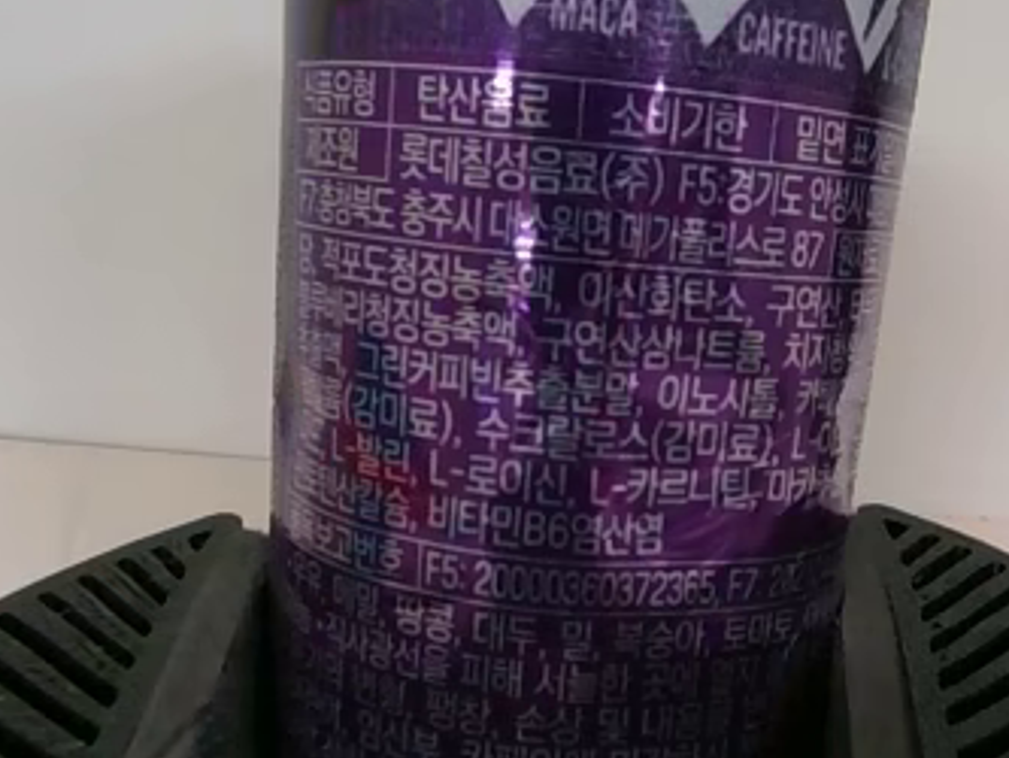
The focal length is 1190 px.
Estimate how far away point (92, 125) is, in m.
0.197
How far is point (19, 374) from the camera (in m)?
0.220
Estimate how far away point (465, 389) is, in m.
0.089
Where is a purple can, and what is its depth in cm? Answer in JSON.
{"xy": [571, 347], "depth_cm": 8.8}
